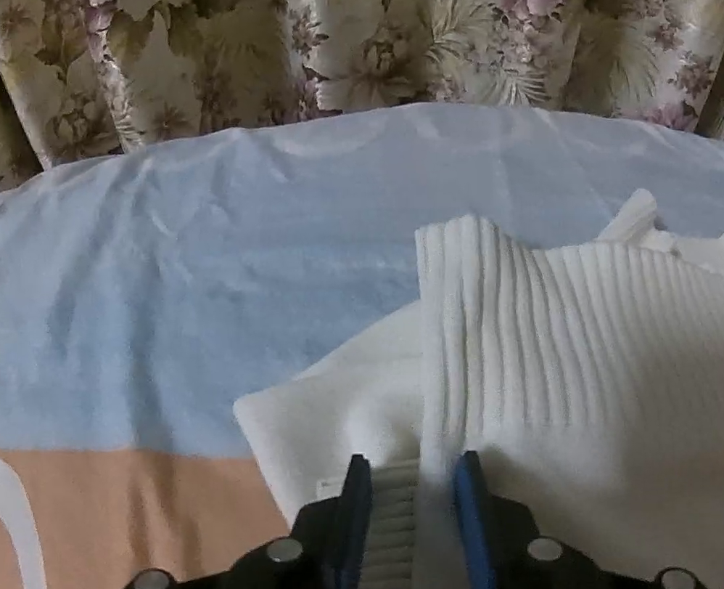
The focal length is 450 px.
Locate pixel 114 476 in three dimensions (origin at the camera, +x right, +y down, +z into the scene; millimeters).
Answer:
(-101, 68, 147)

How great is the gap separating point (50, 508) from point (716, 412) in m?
0.280

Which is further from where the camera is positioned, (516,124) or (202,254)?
(516,124)

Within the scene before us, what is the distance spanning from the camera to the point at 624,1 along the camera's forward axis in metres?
0.398

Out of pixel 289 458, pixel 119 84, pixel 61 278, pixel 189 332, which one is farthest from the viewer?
pixel 119 84

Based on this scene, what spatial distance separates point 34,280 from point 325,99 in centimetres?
37.5

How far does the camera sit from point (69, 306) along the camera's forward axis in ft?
0.674

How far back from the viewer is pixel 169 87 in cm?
42.6

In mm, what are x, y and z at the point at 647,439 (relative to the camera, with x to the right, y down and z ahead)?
(102, 50, 130)

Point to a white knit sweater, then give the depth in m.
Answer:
(661, 396), 0.141 m

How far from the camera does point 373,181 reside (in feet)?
0.822

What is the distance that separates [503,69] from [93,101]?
50.7 cm

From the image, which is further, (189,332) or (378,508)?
(189,332)

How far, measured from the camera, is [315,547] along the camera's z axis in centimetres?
7.6

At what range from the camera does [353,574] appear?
0.245 ft

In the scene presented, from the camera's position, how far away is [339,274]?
8.19 inches

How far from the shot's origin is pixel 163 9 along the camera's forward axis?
364 millimetres
